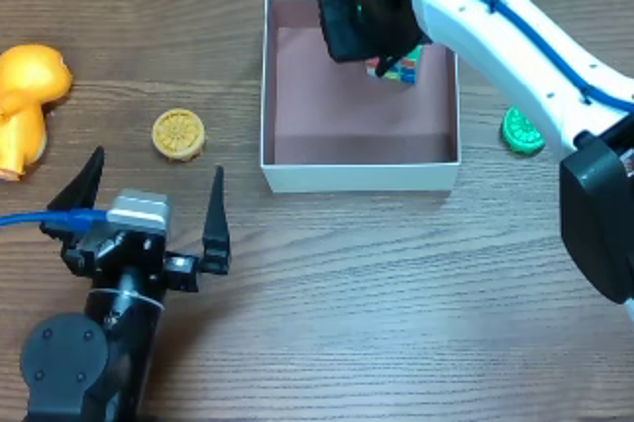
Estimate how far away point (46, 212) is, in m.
0.687
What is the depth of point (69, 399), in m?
0.576
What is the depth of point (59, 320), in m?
0.597
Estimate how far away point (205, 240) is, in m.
0.699
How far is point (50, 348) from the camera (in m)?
0.589
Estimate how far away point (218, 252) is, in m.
0.719
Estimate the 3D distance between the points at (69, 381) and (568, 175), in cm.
34.7
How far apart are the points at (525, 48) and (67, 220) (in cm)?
37.9
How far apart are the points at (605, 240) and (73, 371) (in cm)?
35.2
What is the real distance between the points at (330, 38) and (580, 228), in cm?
32.9
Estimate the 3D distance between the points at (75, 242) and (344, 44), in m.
0.279
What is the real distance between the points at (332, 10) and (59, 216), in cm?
28.6
